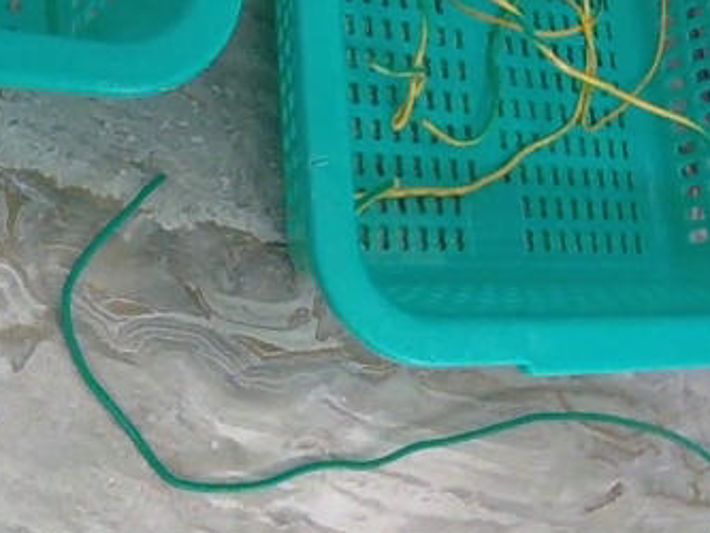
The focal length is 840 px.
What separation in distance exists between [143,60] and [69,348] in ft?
0.402

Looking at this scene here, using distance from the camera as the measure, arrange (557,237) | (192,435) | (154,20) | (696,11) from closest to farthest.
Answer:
(154,20) < (192,435) < (557,237) < (696,11)

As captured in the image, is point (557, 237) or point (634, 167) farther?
point (634, 167)

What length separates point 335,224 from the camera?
0.705 ft

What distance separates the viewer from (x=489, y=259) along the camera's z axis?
360 mm

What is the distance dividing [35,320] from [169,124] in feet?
0.286

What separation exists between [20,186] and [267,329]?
0.102 metres

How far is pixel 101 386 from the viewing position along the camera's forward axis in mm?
279

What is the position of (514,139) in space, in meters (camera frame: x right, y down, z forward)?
(0.071, -0.057, 0.375)

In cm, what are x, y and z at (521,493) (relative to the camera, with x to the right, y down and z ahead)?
(6.7, 9.3, 35.2)

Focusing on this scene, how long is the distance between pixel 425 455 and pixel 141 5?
0.663 feet

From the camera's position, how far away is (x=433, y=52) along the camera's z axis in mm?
362

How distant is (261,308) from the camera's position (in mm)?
314

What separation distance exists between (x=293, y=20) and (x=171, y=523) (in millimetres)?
173

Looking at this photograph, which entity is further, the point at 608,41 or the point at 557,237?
the point at 608,41

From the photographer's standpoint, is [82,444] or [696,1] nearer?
[82,444]

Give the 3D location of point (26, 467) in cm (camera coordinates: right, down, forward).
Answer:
(-10.7, 6.5, 26.9)

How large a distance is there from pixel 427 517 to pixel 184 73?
0.206m

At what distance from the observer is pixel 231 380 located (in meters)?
0.305

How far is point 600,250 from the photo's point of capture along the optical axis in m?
0.389

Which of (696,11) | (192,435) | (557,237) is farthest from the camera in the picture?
(696,11)

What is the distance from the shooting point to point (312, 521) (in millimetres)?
310

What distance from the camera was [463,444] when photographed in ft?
1.127
